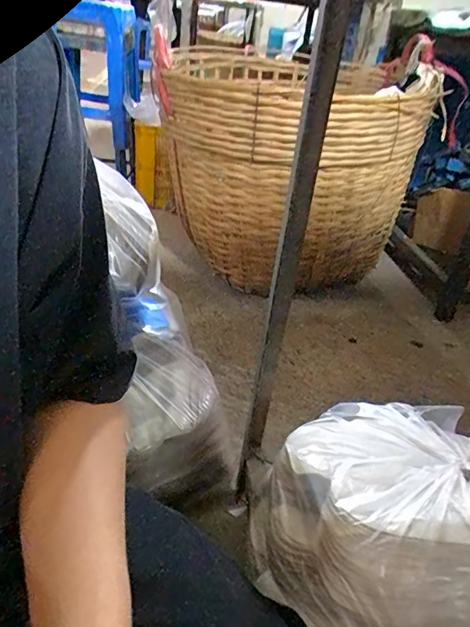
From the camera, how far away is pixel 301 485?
502 mm

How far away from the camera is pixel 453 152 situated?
147.7 centimetres

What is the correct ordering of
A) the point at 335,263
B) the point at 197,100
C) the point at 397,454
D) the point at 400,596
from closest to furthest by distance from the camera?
the point at 400,596 → the point at 397,454 → the point at 197,100 → the point at 335,263

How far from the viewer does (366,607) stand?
42.6cm

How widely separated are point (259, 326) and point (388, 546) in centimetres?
87.6

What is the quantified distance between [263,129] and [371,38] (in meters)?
1.267

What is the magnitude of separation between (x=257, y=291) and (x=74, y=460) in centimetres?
99.5

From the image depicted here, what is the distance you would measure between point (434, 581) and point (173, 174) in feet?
3.833

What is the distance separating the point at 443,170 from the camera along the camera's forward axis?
1.550m

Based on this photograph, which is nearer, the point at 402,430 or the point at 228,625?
the point at 228,625

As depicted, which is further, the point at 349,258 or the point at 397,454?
the point at 349,258

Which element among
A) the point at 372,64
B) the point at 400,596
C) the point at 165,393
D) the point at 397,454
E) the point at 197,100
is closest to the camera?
the point at 400,596

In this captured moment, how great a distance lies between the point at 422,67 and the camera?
1.338 m

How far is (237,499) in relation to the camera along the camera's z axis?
75.1 centimetres

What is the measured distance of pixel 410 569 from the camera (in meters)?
0.422

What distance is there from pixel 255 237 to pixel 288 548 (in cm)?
81.2

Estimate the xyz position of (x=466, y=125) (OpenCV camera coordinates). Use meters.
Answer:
(0.693, -0.563, 1.404)

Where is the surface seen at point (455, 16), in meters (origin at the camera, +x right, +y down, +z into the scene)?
(0.735, -0.988, 1.562)

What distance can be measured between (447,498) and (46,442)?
1.304ft

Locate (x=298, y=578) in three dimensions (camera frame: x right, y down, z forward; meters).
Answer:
(0.065, 0.269, 0.476)

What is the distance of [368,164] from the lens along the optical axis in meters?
1.129

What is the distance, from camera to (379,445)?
55.9 cm

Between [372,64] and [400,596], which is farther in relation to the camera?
[372,64]
